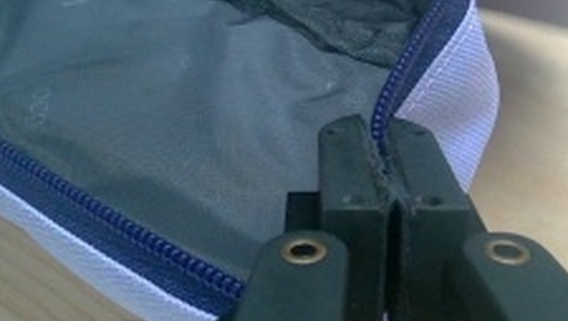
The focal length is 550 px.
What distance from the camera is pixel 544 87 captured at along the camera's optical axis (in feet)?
0.695

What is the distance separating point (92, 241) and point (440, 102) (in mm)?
78

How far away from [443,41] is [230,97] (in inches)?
2.45

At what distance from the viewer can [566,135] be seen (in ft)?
0.646

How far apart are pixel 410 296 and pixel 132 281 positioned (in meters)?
0.049

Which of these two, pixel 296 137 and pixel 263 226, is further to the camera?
pixel 296 137

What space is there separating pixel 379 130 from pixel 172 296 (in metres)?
0.045

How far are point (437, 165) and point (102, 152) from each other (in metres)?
0.097

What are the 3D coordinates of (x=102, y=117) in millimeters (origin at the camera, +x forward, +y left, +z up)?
(147, 47, 11)

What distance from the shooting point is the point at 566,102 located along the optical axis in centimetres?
20.6

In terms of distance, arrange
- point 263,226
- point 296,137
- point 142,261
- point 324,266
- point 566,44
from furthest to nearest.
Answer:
point 566,44, point 296,137, point 263,226, point 142,261, point 324,266

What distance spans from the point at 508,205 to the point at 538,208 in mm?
10

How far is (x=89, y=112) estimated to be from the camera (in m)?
0.147

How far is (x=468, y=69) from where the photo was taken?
0.420ft

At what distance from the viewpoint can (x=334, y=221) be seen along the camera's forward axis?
0.076 meters

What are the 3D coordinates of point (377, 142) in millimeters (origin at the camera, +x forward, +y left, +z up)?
(95, -16, 3)

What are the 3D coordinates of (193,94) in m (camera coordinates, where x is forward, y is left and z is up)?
(0.155, 0.025, 0.019)

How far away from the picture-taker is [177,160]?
0.460 ft

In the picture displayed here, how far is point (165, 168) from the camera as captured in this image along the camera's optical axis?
0.455ft

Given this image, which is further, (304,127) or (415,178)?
(304,127)

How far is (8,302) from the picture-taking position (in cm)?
19.0

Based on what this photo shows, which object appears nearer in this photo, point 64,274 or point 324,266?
point 324,266

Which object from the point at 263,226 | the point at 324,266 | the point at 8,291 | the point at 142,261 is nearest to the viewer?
the point at 324,266
